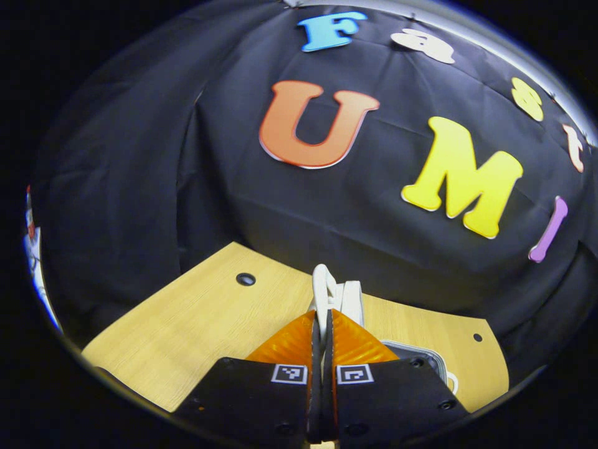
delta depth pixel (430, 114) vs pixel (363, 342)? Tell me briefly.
27cm, approximately.
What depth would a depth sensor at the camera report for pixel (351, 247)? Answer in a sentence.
It's about 54cm away.
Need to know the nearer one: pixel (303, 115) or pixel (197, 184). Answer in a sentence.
Pixel (303, 115) is closer to the camera.
